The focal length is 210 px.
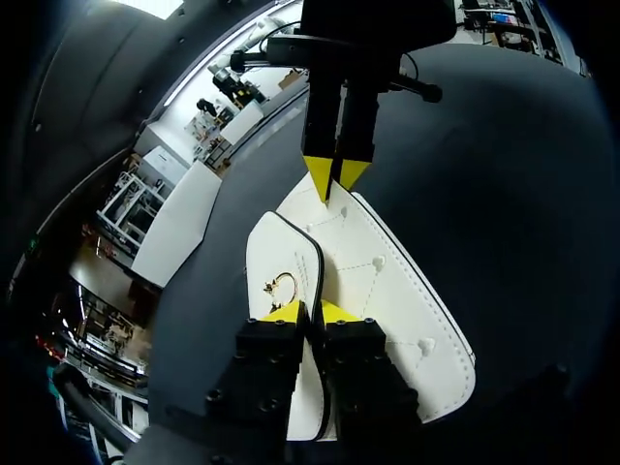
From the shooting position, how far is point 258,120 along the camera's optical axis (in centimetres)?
134.7

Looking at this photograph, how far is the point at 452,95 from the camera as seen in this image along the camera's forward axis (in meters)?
0.21

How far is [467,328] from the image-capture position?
9.1cm

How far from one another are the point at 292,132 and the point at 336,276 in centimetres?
53.3

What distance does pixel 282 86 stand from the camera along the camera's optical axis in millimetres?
4087

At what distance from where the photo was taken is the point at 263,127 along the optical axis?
1.07 metres

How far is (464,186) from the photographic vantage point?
14.3 centimetres

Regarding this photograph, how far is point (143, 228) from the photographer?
9.180 feet

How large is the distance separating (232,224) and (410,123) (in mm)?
386

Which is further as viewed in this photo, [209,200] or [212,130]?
[212,130]

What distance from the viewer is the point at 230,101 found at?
4.34m

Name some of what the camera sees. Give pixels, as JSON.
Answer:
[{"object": "gold ring clasp", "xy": [280, 286]}]

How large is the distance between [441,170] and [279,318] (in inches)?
7.61

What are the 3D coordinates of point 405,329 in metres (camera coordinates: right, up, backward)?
(0.044, -0.046, -0.079)

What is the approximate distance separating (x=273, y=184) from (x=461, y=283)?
363 mm

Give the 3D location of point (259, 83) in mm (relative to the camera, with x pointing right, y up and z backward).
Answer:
(-1297, 3779, -4167)

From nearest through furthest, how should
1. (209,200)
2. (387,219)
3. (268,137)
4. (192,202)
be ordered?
(387,219), (192,202), (209,200), (268,137)

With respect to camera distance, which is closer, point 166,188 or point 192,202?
point 192,202
